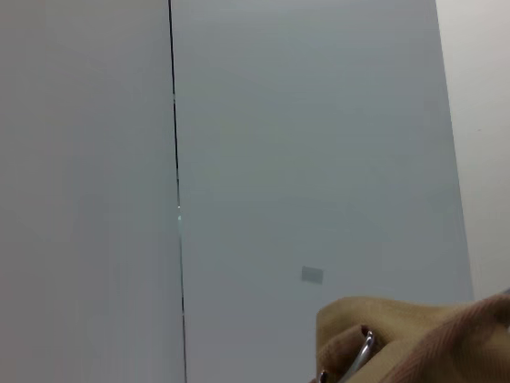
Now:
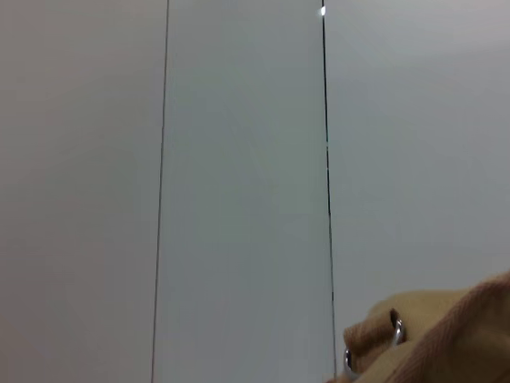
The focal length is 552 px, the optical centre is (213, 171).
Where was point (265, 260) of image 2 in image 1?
[106, 226]
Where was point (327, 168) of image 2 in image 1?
[175, 127]
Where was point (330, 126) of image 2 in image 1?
[177, 83]
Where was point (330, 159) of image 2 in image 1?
[177, 117]
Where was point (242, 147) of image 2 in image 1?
[77, 104]
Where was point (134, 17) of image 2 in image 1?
out of view
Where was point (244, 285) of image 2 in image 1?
[82, 254]
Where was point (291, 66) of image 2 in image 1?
[133, 16]
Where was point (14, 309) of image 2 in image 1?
out of view
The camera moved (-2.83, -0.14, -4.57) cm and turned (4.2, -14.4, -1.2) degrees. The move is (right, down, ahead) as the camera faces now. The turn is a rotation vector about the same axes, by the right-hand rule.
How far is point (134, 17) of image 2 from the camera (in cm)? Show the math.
Same point in image 1: out of view, so can't triangulate
Depth: about 57.5 cm
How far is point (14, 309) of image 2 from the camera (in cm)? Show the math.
Same point in image 1: out of view, so can't triangulate
Depth: about 41.6 cm
